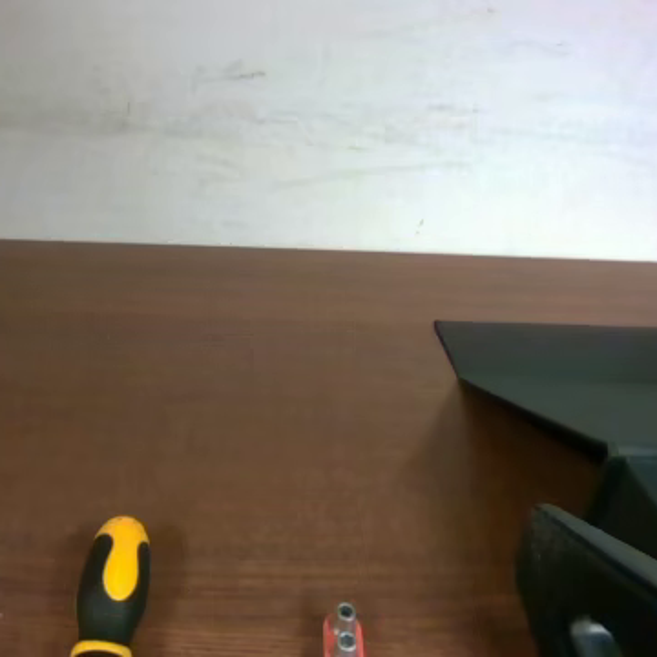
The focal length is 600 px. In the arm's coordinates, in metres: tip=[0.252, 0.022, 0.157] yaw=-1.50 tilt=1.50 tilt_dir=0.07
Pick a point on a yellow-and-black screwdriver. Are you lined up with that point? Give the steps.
Yellow-and-black screwdriver: pixel (115, 575)
Spot straight below the gripper: below the image
Error right in the image: about -0.050 m
Error up in the image: about 0.096 m
Image right, in the arm's axes = (cos(yaw), sin(yaw)) = (cos(-1.50), sin(-1.50)) = (0.071, -0.997)
Image up, in the arm's axes = (-sin(yaw), cos(yaw)) = (0.997, 0.071)
Move = error right * image right + error up * image up = -0.050 * (0.071, -0.997) + 0.096 * (0.997, 0.071) = (0.092, 0.057) m
New position = tip + move = (0.252, 0.022) + (0.092, 0.057) = (0.344, 0.079) m
Length of the move = sqrt(0.092^2 + 0.057^2) = 0.108 m
Lined up (within 0.02 m)? 0.108 >= 0.02, so no
